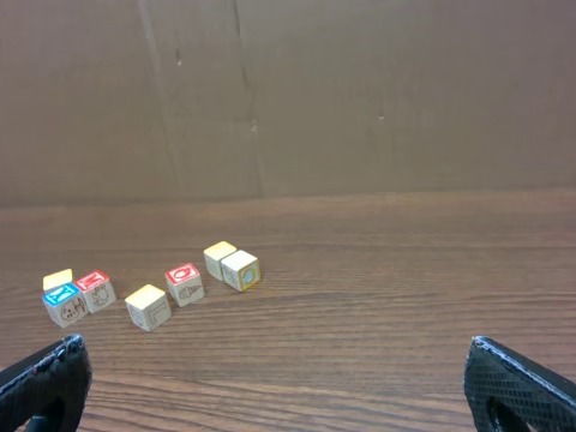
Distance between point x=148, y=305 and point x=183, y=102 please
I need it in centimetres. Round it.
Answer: Around 35 cm
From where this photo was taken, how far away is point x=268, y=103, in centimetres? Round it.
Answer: Around 59 cm
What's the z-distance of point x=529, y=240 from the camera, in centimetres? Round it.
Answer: Around 46 cm
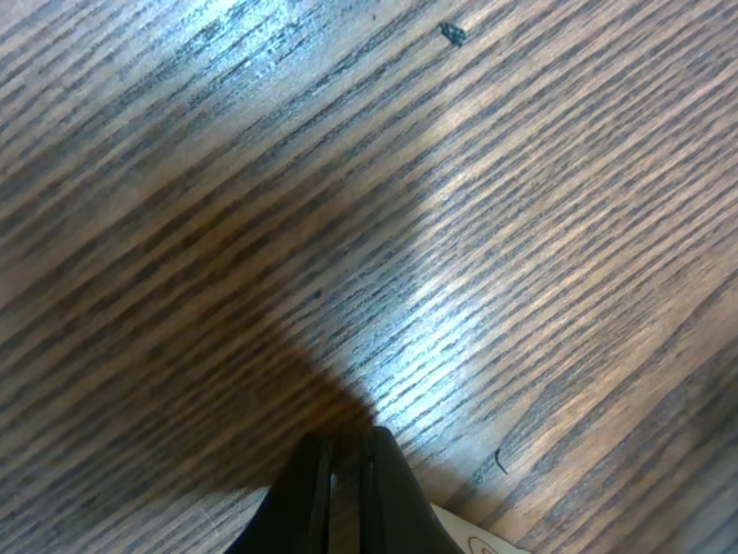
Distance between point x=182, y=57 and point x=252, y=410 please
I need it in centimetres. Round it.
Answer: Around 6 cm
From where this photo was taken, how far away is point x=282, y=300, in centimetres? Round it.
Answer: Around 9 cm
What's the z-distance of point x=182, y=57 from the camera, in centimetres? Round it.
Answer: Around 7 cm
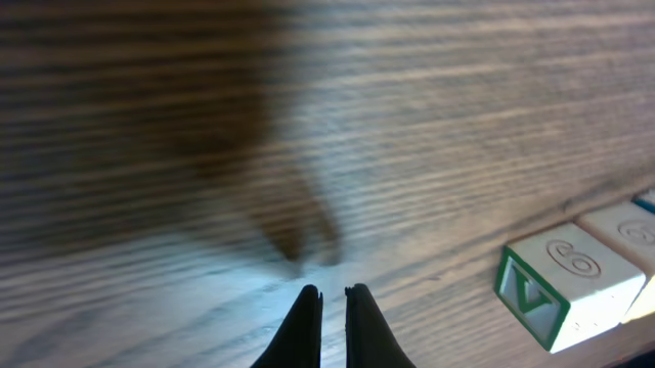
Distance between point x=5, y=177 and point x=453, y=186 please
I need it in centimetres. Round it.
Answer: Around 11 cm
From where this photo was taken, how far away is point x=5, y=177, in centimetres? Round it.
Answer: Around 6 cm
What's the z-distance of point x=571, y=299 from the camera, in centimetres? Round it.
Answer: Around 10 cm
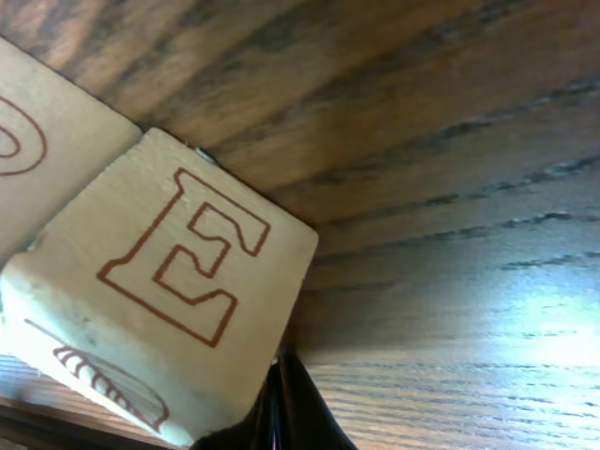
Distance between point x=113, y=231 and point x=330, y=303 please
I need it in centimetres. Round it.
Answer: Around 4 cm
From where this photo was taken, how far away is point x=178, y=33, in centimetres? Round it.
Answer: Around 5 cm
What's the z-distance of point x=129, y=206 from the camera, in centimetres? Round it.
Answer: Around 5 cm
